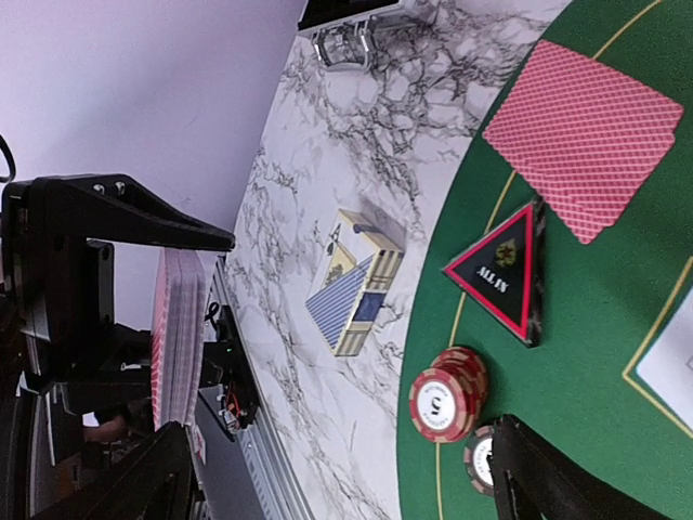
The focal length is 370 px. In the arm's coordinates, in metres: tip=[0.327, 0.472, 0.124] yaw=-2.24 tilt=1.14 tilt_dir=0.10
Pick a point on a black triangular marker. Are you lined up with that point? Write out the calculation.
Black triangular marker: at (499, 271)
Going straight down, the gripper lands at: (531, 397)
Error right in the picture ≈ -0.006 m
Error up in the picture ≈ 0.061 m
Picture right, in the arm's axes = (cos(yaw), sin(yaw)) = (cos(-2.24), sin(-2.24)) = (-0.620, -0.784)
Picture up, in the arm's axes = (-sin(yaw), cos(yaw)) = (0.784, -0.620)
Move = error right × picture right + error up × picture up = -0.006 × (-0.620, -0.784) + 0.061 × (0.784, -0.620) = (0.052, -0.033) m
Goal = tip + move = (0.327, 0.472) + (0.052, -0.033) = (0.379, 0.439) m
Distance to move = √(0.052² + (-0.033)²) = 0.062 m
Lined up (within 0.02 m)? 0.062 ≥ 0.02, so no
